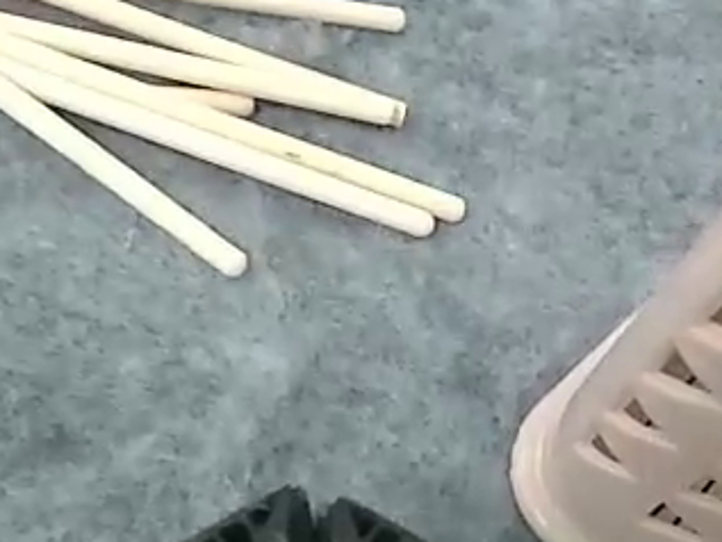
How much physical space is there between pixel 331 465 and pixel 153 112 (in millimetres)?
82

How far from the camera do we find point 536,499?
7.51 inches

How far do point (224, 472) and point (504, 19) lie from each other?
127 millimetres

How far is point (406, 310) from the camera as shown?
20.8 centimetres

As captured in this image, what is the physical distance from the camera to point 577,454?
0.581 feet

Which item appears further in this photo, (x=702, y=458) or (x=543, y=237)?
(x=543, y=237)

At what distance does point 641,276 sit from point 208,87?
101 mm

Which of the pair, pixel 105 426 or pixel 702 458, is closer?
pixel 702 458

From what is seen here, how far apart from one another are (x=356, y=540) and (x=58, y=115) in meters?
0.13

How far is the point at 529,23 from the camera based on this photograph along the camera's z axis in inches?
9.74

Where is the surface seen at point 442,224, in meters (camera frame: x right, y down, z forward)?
(0.017, -0.010, 0.218)

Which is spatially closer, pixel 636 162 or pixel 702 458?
pixel 702 458

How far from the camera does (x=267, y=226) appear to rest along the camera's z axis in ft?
0.69

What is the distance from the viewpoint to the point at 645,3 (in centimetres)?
25.6

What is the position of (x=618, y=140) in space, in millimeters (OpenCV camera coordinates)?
(58, -29, 236)

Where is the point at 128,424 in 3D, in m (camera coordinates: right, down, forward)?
(-0.043, 0.028, 0.188)

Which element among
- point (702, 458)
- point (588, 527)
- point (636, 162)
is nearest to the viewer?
point (702, 458)

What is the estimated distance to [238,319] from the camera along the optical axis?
0.20 m

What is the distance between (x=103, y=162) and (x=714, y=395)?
0.13 meters

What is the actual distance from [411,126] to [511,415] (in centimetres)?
6.9

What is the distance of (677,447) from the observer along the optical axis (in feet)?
0.50

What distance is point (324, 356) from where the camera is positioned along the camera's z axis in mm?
200

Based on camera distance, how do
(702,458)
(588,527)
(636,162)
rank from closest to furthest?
(702,458), (588,527), (636,162)
